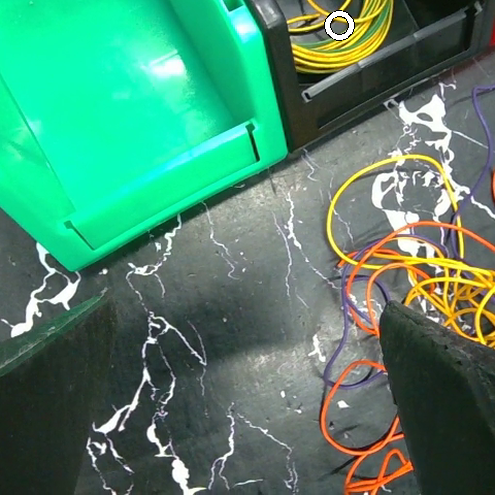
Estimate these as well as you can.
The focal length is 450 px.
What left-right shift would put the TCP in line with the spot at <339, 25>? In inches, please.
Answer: right: 2.0 inches
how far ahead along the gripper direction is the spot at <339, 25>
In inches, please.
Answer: 6.8 inches
